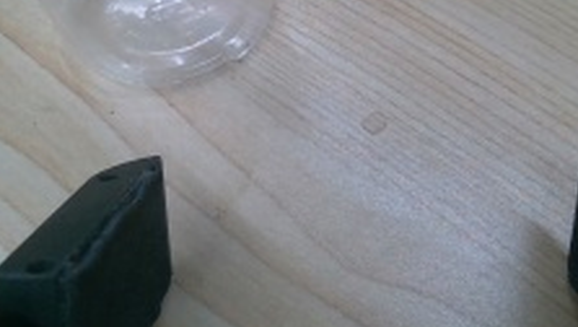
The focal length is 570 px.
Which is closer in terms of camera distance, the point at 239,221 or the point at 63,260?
the point at 63,260

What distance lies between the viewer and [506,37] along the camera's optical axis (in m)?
0.13

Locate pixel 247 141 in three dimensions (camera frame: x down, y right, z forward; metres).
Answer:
(-0.005, -0.008, 0.117)

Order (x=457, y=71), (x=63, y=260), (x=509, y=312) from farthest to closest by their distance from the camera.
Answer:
1. (x=457, y=71)
2. (x=509, y=312)
3. (x=63, y=260)

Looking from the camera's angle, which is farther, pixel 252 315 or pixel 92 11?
pixel 92 11

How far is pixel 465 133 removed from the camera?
116 mm

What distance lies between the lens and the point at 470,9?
132 millimetres

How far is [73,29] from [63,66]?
1.0 centimetres

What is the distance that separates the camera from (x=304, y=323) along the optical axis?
0.326 ft

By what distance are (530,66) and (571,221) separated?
38 mm

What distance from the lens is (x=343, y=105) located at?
12.1 cm

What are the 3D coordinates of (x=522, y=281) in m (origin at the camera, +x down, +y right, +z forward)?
(0.021, 0.043, 0.101)

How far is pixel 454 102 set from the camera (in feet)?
0.39

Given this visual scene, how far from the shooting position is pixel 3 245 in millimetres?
109

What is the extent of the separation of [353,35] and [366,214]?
0.04 meters

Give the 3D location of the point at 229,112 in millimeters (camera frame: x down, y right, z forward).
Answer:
(-11, -12, 121)

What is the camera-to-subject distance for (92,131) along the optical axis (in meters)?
0.12

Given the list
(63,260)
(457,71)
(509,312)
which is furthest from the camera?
(457,71)

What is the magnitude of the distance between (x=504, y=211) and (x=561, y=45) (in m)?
0.05

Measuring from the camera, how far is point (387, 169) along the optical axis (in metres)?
0.11

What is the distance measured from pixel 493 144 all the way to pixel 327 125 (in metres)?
0.04
